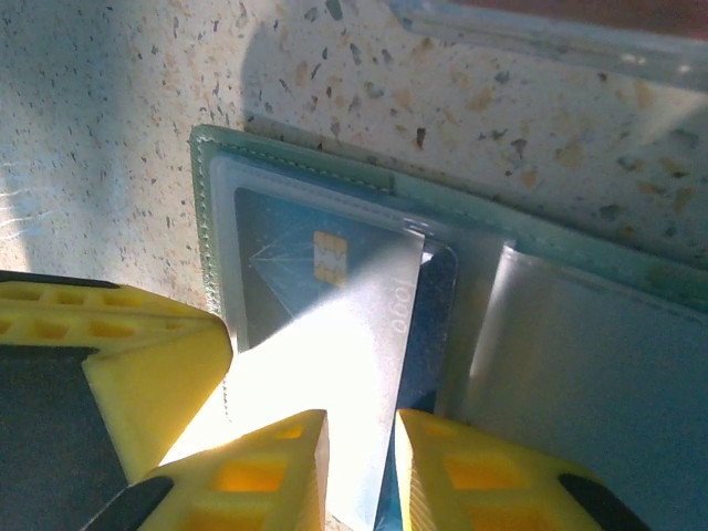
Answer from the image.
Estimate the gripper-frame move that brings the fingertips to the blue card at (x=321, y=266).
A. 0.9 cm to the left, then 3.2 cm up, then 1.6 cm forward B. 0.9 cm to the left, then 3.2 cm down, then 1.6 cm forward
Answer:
A
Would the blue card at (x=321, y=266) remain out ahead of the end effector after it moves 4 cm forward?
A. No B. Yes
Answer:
A
